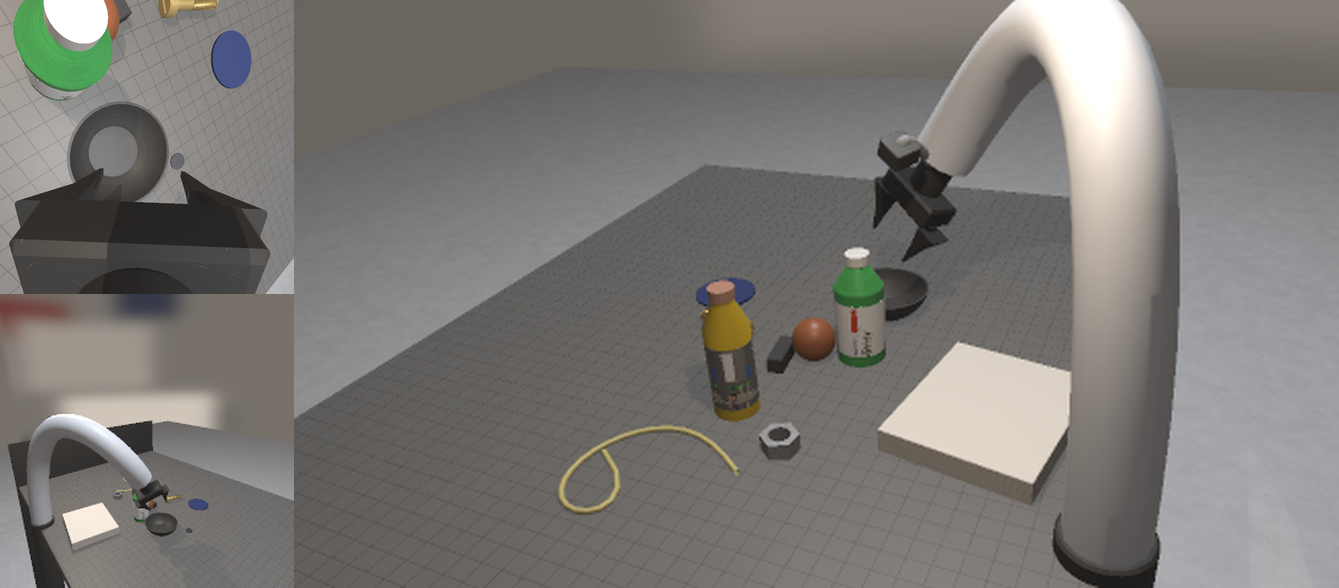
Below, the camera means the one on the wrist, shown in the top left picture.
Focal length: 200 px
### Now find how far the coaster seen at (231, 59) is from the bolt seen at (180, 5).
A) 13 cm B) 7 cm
A

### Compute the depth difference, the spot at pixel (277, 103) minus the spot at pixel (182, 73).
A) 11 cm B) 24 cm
A

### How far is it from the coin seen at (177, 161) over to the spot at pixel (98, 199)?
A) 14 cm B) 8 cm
A

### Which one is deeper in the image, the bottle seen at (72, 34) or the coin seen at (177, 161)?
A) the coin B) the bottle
A

